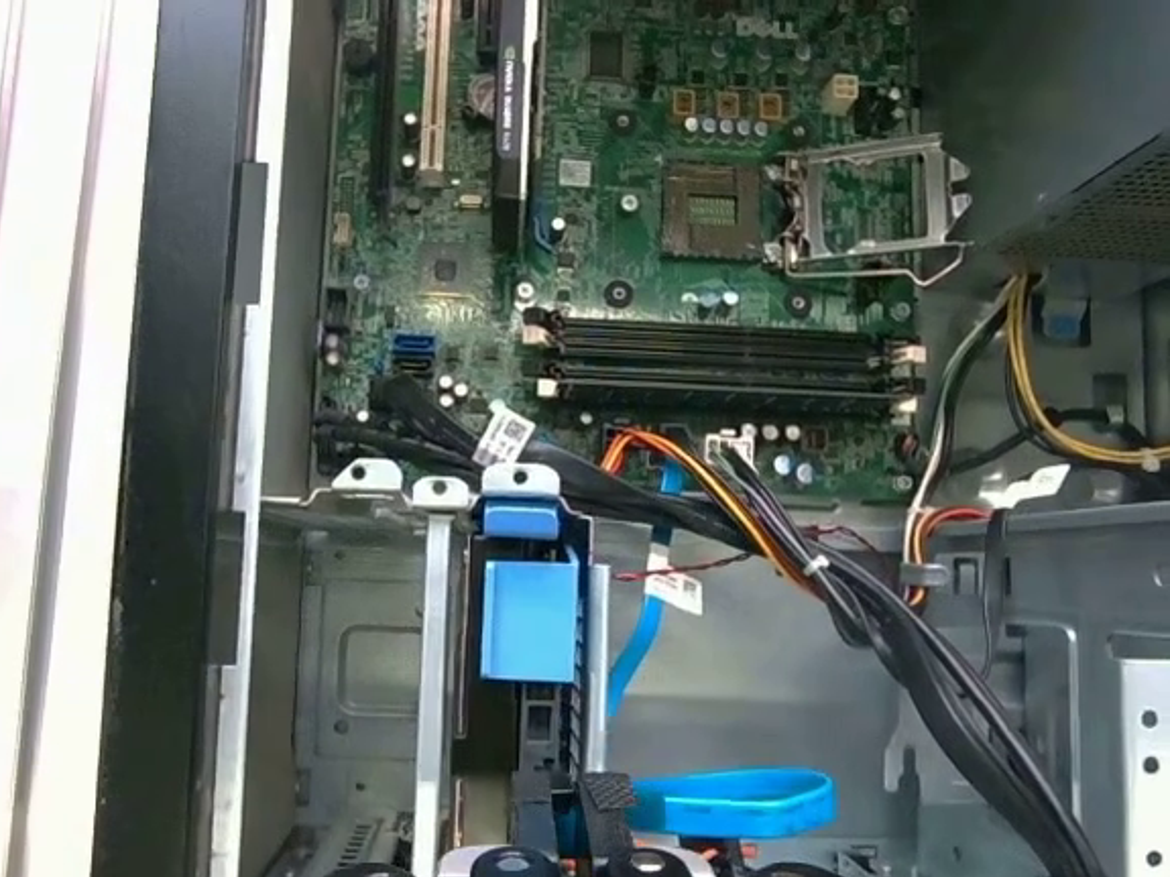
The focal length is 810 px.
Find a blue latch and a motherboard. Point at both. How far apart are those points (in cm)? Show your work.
Blue latch: pixel (778, 802), depth ≈ 16.8 cm
Motherboard: pixel (574, 188), depth ≈ 33.8 cm
Difference in the image plane ≈ 19.7 cm
Depth difference = 33.8 − 16.8 = 17.0 cm
Distance = √(difference in the image plane² + depth difference²) = √(19.7² + 17.0²) = 26.0 cm
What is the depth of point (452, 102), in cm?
33.6
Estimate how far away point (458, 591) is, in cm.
18.9
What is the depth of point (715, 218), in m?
0.34
